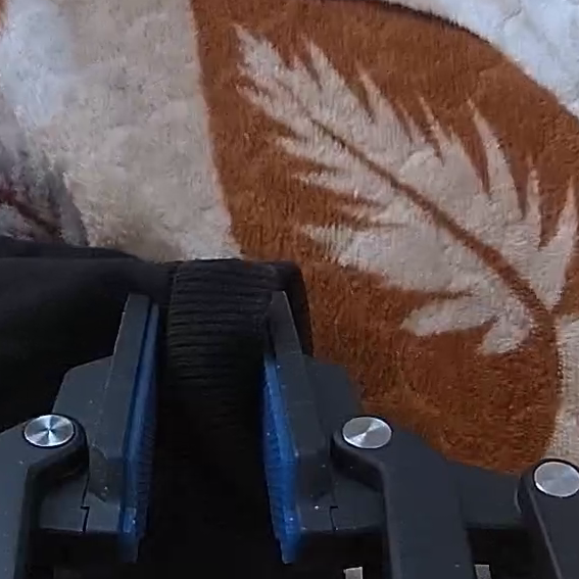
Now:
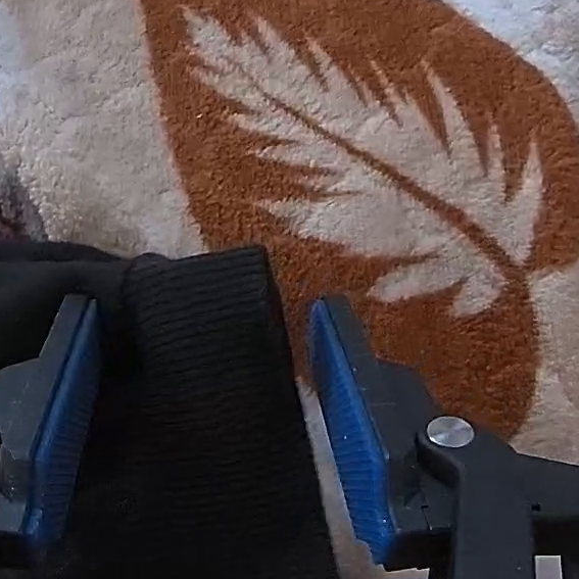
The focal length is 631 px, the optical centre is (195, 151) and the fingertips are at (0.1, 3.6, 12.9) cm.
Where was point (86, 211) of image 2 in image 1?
[130, 223]
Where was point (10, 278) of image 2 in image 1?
[41, 276]
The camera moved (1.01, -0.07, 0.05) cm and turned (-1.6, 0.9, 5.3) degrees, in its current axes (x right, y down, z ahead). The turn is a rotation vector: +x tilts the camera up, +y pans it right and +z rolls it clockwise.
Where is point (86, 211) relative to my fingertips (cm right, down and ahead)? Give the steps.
In image 1: (130, 223)
Lens distortion: small
Without the rotation = (130, 223) rotated by (1.6, -0.9, -5.3) degrees = (126, 211)
Parallax in x = 126 − 86 = 40 px
Pixels from centre = 126 − 195 = -69 px
Depth = (focal length × move right − pixels from centre × move ahead) ÷ parallax = (631 × 1.01 − (-69) × 0.05) ÷ 40 = (637.31 − (-3.45)) ÷ 40 = 640.76 ÷ 40 = 16.0 cm
Right of the camera = (x − centre x) × depth ÷ focal length = (86 − 195) × 16.0 ÷ 631 = -2.8 cm
Down from the camera = (y − centre y) × depth ÷ focal length = (211 − 151) × 16.0 ÷ 631 = 1.5 cm
Offset = (right, down, depth) − fingertips = (-2.8, 1.5, 16.0) − (0.1, 3.6, 12.9) = (-2.9, -2.1, 3.1) cm
If I closed now, would that point be between the fingertips? no
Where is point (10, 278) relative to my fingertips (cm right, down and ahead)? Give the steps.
In image 1: (41, 276)
Lens distortion: too large to triangulate
Depth by eye ≈ 13.9 cm
Right of the camera ≈ -4.3 cm
Down from the camera ≈ 2.9 cm
Offset = (right, down, depth) − fingertips = (-4.3, 2.9, 13.9) − (0.1, 3.6, 12.9) = (-4.4, -0.7, 1.0) cm
If I closed now, would that point be between the fingertips? maybe
